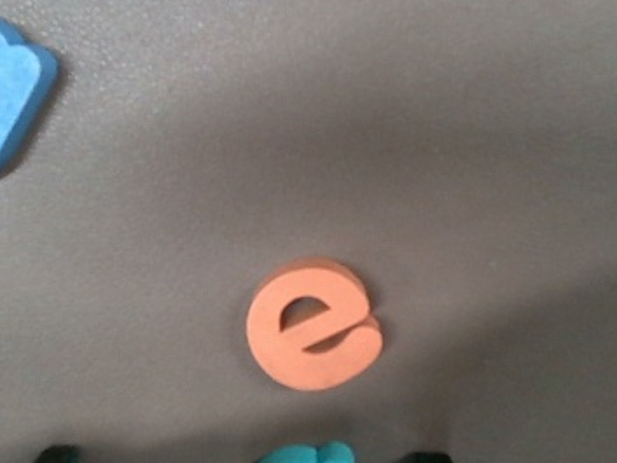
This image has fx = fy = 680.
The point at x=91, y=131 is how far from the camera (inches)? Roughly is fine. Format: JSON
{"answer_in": 5}
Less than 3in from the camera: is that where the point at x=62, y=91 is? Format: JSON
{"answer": false}
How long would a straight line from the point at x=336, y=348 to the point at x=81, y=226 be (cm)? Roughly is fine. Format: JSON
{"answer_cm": 6}
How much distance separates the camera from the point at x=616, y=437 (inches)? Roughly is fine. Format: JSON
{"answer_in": 6}
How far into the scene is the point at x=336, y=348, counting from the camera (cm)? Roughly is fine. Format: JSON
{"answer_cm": 13}
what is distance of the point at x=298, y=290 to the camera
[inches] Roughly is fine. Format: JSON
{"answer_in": 5}
